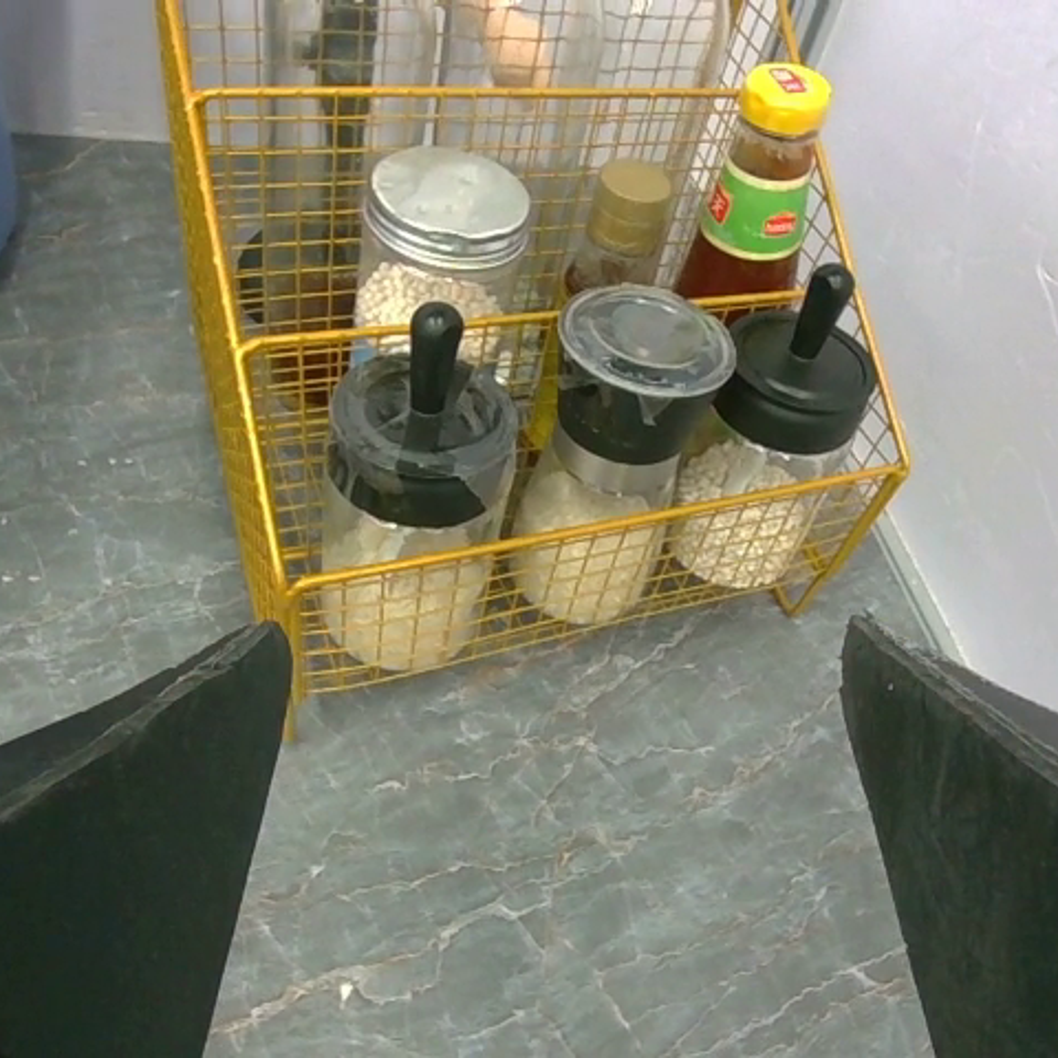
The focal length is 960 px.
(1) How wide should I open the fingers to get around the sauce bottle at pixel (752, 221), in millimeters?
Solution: Best guess: 36 millimeters.
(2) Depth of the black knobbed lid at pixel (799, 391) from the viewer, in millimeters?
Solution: It's roughly 363 millimeters from the lens.
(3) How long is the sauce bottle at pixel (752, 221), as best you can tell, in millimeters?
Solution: Roughly 87 millimeters at its longest.
